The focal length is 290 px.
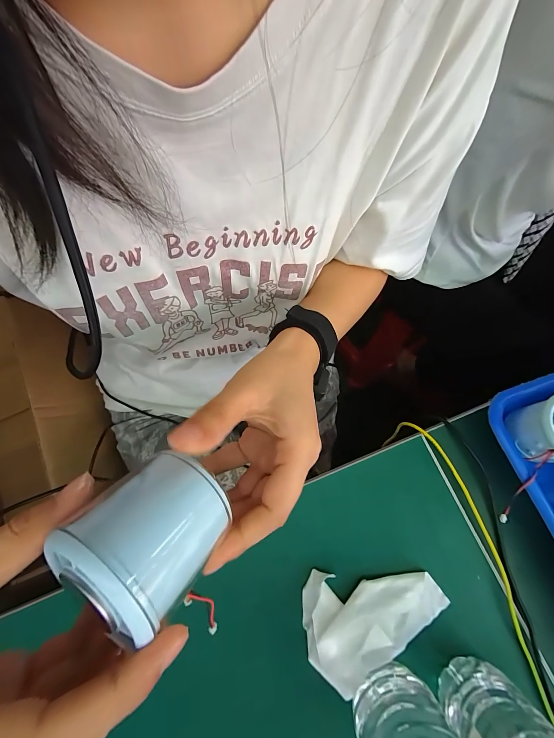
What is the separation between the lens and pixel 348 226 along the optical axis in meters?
0.254

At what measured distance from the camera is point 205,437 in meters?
0.134

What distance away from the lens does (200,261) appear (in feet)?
0.743

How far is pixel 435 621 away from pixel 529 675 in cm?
7.4

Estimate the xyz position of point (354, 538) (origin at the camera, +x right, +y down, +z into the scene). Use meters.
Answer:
(0.069, 0.151, 0.260)

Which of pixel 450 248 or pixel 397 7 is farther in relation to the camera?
pixel 450 248

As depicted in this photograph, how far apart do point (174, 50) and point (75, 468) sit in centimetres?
42.9

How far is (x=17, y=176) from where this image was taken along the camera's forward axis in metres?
0.143

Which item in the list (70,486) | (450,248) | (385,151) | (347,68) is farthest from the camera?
(450,248)

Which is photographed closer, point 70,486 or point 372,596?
point 70,486

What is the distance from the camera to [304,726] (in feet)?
0.744

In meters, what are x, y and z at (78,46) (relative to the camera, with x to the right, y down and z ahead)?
(-0.080, -0.130, 0.117)

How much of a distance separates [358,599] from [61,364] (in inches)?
18.30

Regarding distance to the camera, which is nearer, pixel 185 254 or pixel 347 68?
pixel 347 68

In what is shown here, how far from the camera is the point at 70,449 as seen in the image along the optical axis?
38.7cm

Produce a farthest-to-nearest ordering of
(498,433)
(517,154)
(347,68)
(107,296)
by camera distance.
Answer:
(517,154)
(498,433)
(107,296)
(347,68)

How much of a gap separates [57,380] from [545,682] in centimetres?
59.6

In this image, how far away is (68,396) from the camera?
16.26 inches

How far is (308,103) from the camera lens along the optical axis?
0.162m

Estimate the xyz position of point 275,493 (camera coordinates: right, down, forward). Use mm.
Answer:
(-1, 67, 157)

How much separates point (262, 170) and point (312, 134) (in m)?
0.036

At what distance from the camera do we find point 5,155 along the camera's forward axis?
0.137m

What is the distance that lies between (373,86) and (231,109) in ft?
0.276
